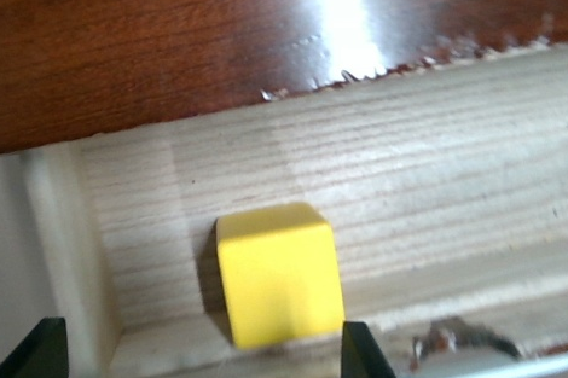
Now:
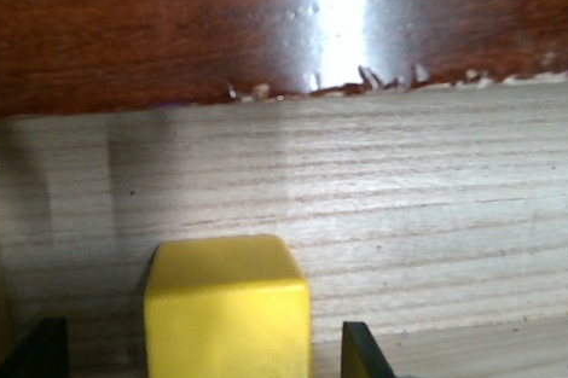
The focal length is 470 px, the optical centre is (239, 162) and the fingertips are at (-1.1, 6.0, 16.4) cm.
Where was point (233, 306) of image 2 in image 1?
[281, 245]
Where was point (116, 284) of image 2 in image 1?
[188, 252]
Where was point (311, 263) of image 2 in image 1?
[334, 220]
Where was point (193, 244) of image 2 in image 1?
[243, 214]
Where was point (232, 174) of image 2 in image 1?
[266, 159]
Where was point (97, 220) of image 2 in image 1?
[169, 205]
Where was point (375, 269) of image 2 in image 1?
[384, 220]
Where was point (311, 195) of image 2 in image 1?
[327, 167]
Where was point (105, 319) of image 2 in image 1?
[184, 279]
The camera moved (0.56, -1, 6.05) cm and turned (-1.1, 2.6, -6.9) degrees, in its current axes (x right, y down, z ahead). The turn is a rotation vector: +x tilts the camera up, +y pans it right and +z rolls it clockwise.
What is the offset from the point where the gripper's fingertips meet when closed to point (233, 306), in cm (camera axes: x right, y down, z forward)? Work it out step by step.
Same point in image 1: (281, 245)
Lens distortion: small
With the camera's turn undone = (281, 245) rotated by (1.1, -2.6, 6.9) degrees = (250, 239)
Disparity in y = 239 - 306 = -67 px
Pixels from centre = 239 - 162 = 77 px
Depth = (focal length × move down - pixels from centre × move ahead) / disparity = (470 × (-1) - 77 × 6.05) / (-67) = (-470 - 465.85) / (-67) = -935.85 / (-67) = 14.0 cm
Right of the camera = (x - centre x) × depth / focal length = (233 - 239) × 14.0 / 470 = -0.2 cm
Down from the camera = (y - centre y) × depth / focal length = (306 - 162) × 14.0 / 470 = 4.3 cm
From the fingertips = (right, down, depth) - fingertips = (-0.2, 4.3, 14.0) - (-1.1, 6.0, 16.4) = (0.9, -1.7, -2.4) cm
Between the fingers? no
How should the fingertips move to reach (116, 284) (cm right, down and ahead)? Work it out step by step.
Same point in image 1: (188, 252)
Lens distortion: small
With the camera's turn undone = (188, 252) rotated by (1.1, -2.6, 6.9) degrees = (157, 235)
Disparity in y = 235 - 284 = -49 px
Pixels from centre = 235 - 162 = 73 px
Depth = (focal length × move down - pixels from centre × move ahead) / disparity = (470 × (-1) - 73 × 6.05) / (-49) = (-470 - 441.65) / (-49) = -911.65 / (-49) = 18.6 cm
Right of the camera = (x - centre x) × depth / focal length = (116 - 239) × 18.6 / 470 = -4.9 cm
Down from the camera = (y - centre y) × depth / focal length = (284 - 162) × 18.6 / 470 = 4.8 cm
From the fingertips = (right, down, depth) - fingertips = (-4.9, 4.8, 18.6) - (-1.1, 6.0, 16.4) = (-3.8, -1.2, 2.2) cm
Between the fingers? no
